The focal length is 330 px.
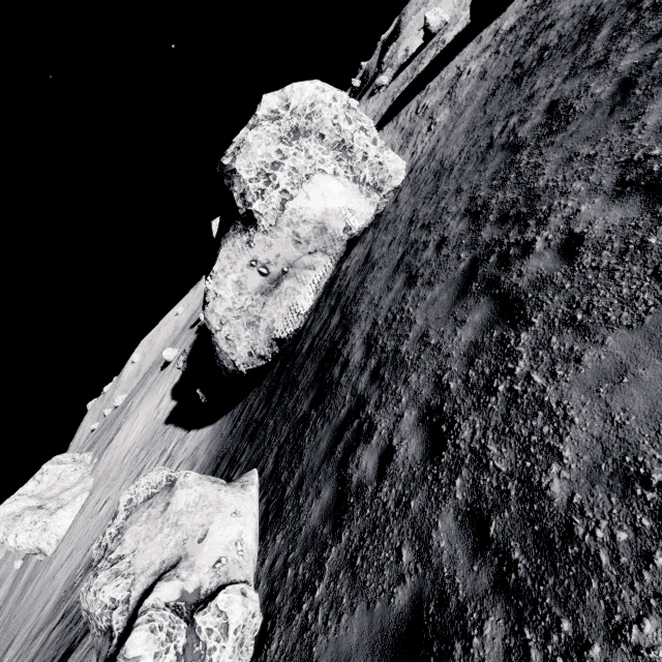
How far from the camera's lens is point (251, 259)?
15.3m

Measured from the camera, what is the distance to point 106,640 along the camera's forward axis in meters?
5.70

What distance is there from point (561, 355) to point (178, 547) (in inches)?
285

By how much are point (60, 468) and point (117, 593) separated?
2173 inches

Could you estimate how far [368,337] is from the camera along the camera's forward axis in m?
8.95

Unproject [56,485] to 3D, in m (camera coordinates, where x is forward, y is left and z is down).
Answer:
(44.88, 37.23, 20.97)

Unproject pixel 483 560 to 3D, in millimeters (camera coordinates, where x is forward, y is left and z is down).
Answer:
(3078, -1419, 2131)

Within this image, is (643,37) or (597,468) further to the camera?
(643,37)

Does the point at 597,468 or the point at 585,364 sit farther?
the point at 585,364

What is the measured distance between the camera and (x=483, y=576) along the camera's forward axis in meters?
2.99

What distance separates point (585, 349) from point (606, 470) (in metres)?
1.33

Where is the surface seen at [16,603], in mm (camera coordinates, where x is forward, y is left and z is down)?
(36875, 35089, 30364)

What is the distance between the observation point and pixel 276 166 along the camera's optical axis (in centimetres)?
1402

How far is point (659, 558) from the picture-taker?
2170 mm

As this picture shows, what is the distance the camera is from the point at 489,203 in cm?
771

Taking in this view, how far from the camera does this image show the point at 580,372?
341 cm

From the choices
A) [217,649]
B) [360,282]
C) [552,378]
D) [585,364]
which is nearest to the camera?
[585,364]

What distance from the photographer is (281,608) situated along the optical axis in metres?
5.12

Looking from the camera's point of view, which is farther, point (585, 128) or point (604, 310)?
point (585, 128)

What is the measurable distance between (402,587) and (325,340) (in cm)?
912

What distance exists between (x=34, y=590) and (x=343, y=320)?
146 ft

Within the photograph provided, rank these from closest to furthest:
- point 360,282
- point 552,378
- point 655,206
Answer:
point 552,378, point 655,206, point 360,282

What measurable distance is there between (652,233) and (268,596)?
7.54m
